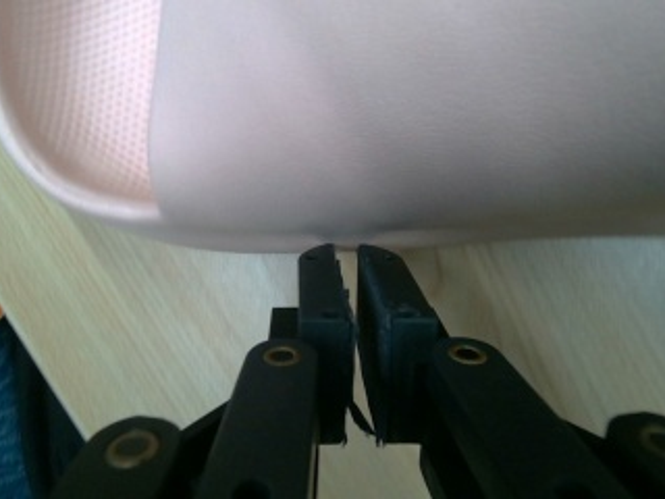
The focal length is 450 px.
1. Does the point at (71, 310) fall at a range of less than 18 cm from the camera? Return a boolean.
True
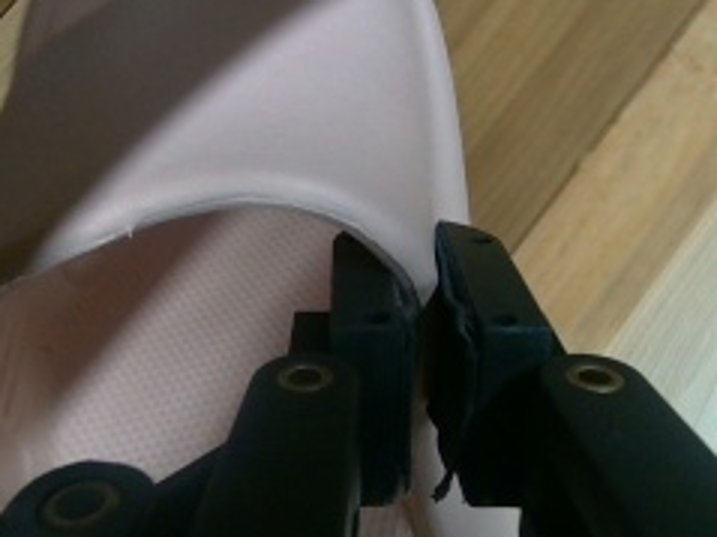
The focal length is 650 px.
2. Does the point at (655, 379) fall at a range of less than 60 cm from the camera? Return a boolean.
True
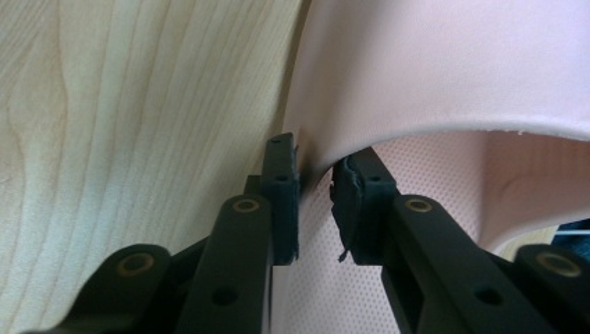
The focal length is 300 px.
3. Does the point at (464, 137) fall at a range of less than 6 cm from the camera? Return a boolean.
False
